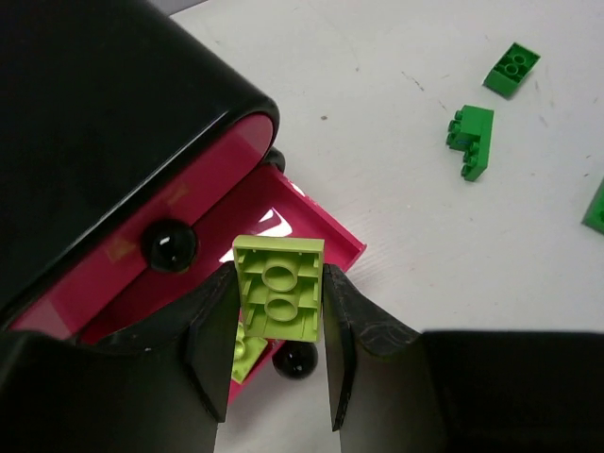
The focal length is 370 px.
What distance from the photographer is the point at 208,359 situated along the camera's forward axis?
0.304 feet

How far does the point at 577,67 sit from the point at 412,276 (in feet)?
1.004

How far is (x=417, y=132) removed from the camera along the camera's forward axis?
385mm

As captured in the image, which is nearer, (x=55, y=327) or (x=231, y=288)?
(x=231, y=288)

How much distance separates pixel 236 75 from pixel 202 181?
63 mm

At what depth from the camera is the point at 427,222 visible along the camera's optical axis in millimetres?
355

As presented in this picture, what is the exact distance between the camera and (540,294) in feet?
1.080

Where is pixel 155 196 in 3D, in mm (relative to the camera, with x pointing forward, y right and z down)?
(181, -68, -16)

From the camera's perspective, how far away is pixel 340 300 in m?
0.101

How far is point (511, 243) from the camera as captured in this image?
1.131 ft

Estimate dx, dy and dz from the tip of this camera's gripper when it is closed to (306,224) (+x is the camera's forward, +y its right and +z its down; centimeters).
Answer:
(12.8, 1.4, -2.1)

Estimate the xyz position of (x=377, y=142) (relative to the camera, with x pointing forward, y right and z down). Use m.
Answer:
(0.384, 0.086, -0.091)

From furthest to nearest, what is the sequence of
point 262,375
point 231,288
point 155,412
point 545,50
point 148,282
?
point 545,50
point 262,375
point 148,282
point 231,288
point 155,412

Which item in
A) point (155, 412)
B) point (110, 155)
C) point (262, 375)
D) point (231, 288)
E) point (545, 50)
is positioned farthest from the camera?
point (545, 50)

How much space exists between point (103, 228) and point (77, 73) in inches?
3.62

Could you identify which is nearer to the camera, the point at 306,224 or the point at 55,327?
the point at 55,327

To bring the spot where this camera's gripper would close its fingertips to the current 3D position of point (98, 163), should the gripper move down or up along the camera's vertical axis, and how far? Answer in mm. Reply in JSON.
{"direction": "up", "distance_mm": 49}

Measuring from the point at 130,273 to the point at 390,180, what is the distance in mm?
258

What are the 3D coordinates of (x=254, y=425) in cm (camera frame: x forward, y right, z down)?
(30.7, -3.4, 16.3)

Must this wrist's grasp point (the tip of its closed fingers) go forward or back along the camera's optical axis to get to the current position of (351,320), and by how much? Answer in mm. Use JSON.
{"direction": "back", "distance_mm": 62}

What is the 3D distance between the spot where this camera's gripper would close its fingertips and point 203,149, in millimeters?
78

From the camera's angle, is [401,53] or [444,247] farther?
[401,53]

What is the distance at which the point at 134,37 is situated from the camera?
20.4cm

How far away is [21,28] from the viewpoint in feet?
0.688

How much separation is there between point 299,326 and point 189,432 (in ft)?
0.248

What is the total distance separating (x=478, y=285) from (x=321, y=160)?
191mm

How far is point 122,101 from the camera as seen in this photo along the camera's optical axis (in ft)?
0.623
